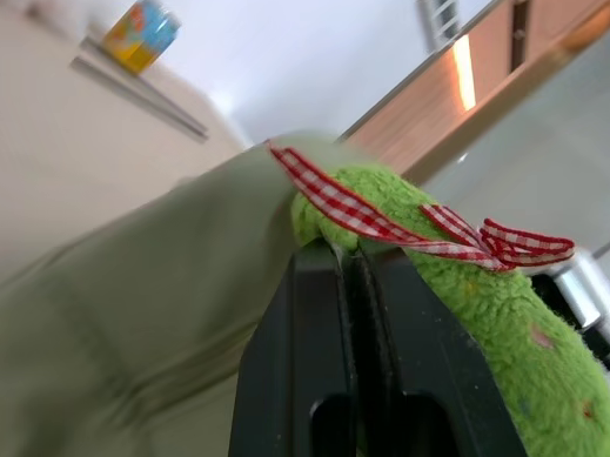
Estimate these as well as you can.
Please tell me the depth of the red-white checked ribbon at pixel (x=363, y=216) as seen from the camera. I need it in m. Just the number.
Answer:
0.095
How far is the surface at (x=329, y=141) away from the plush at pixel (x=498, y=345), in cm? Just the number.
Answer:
6.5
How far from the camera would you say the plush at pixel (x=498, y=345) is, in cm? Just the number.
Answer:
8.8
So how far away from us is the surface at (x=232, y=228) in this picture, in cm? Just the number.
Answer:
11.4
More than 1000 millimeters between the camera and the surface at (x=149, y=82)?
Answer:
no
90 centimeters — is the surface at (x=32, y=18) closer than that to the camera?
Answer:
yes
